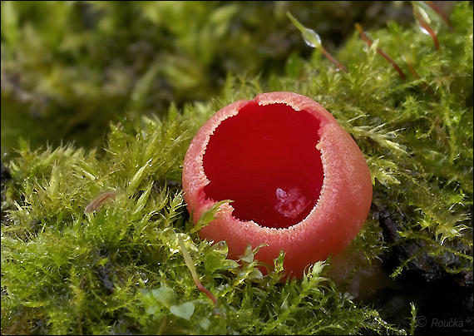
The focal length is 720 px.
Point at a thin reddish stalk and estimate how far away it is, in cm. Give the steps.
Position in the image: (379, 51)
Edges: (355, 24), (404, 78)
Apparent size = sqrt((404 - 355)**2 + (78 - 24)**2) = 73 px
Real size ~ 1.1 cm
Depth = focal length * real size / apparent size = 720 * 1.1 / 73 = 10.8 cm
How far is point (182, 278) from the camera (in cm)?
7.8
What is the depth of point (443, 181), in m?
0.093
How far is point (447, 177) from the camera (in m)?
0.093
